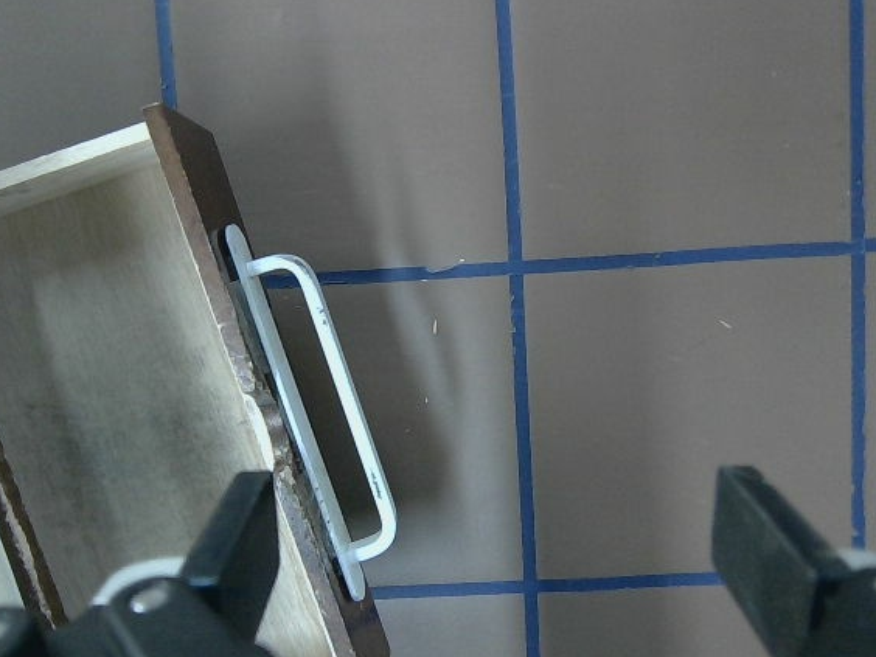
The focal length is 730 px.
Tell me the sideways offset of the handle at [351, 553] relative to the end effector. left: 0.063 m
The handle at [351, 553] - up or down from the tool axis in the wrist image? down
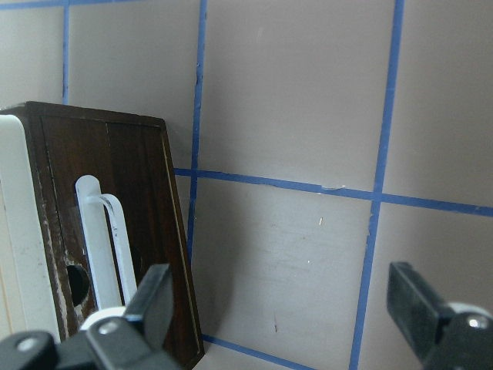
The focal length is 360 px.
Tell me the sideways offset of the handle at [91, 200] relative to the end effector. left: 0.169 m
